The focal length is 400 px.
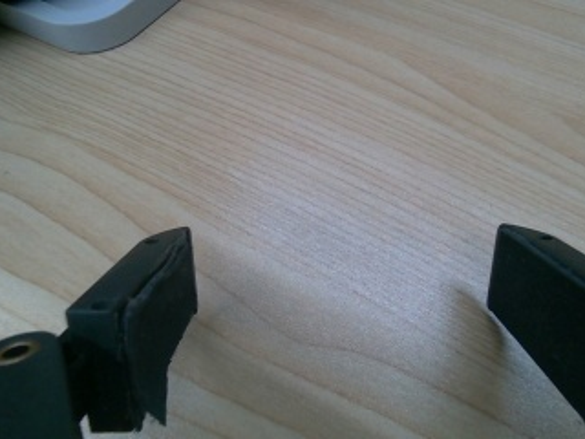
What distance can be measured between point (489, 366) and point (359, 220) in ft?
0.17

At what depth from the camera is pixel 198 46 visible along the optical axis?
0.16 meters

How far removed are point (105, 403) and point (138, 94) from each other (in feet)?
0.40

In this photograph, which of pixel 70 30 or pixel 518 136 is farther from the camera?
pixel 70 30

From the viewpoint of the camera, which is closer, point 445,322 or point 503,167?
point 445,322

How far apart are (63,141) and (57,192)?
0.073ft

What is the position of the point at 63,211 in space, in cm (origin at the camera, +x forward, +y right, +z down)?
(12.6, -7.1, -0.3)

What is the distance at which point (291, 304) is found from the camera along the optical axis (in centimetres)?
10.6

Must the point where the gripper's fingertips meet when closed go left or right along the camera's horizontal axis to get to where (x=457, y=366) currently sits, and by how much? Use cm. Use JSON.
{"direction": "right", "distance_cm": 2.7}

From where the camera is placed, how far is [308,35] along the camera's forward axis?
6.47 inches

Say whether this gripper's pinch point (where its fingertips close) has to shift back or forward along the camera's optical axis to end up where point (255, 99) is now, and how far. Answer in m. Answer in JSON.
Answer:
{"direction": "forward", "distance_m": 0.035}

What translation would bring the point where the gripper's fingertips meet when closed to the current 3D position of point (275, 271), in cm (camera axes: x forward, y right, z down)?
(0.0, -1.9, 0.8)

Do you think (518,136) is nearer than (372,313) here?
No

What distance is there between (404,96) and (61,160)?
4.80 inches

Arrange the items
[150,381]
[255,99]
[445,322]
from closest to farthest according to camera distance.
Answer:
[150,381] < [445,322] < [255,99]

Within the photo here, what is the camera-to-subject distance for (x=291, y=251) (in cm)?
11.4

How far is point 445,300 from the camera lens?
104 mm

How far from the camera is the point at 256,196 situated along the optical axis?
0.12 metres

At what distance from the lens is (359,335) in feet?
0.33

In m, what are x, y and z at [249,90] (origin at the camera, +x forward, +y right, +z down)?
(0.149, -0.016, -0.048)

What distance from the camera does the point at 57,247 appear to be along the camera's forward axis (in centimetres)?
11.9

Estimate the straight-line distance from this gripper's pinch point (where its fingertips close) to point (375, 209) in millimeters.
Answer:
17

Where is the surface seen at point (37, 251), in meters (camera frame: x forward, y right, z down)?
(0.119, -0.074, 0.009)

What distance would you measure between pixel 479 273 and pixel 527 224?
2.4 cm

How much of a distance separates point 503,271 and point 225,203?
0.08 meters

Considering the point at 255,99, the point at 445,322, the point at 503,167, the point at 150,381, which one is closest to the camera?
the point at 150,381

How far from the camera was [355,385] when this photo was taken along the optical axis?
9.5cm
